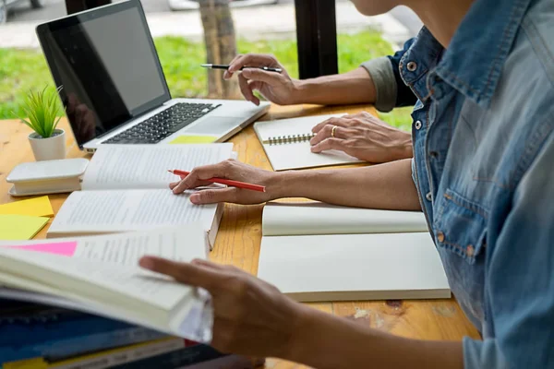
What size is the red pencil at (x=223, y=181) along its longest edge? Measure in centimeters.
=> Approximately 13 centimetres
closer to camera: the laptop keyboard or the open notebook at (x=348, y=253)?
=> The open notebook
What's the distance to the spiral notebook at (x=296, y=144) from the camera position? Measure in centimeters.
=> Approximately 156 centimetres
